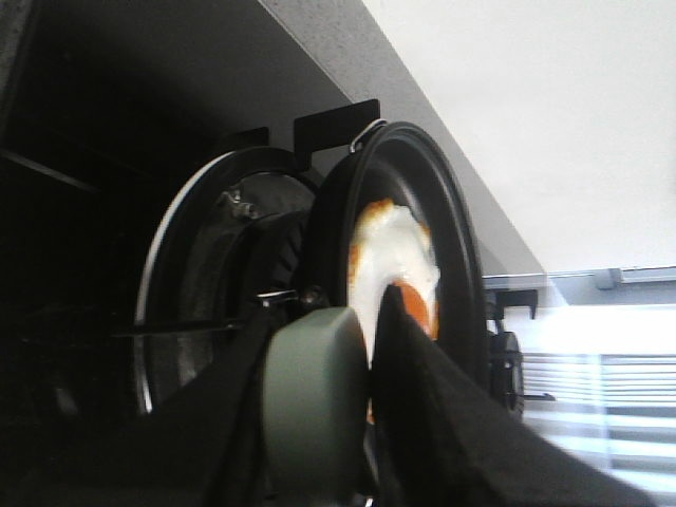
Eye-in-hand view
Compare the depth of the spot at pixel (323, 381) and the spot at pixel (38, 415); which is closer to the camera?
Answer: spot at pixel (323, 381)
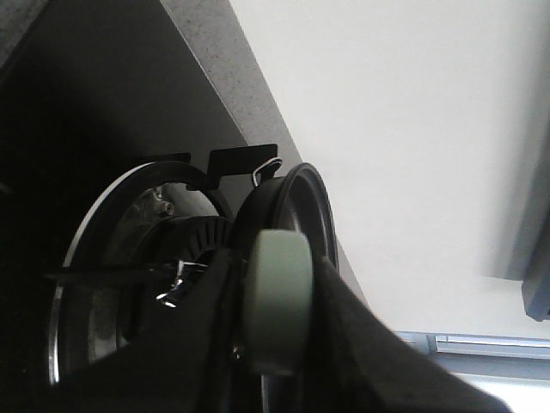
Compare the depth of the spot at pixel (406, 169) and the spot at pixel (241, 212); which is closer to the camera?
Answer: spot at pixel (241, 212)
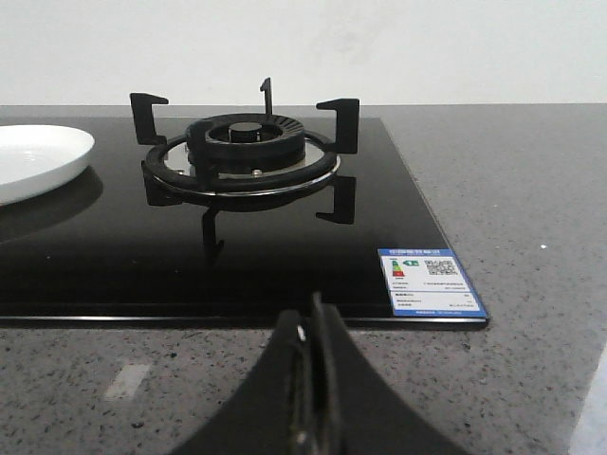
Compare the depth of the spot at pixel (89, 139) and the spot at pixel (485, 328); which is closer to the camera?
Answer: spot at pixel (485, 328)
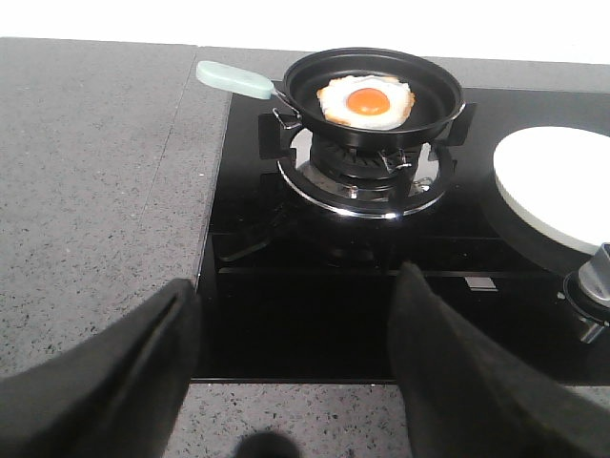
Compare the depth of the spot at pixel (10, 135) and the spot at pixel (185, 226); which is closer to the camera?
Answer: spot at pixel (185, 226)
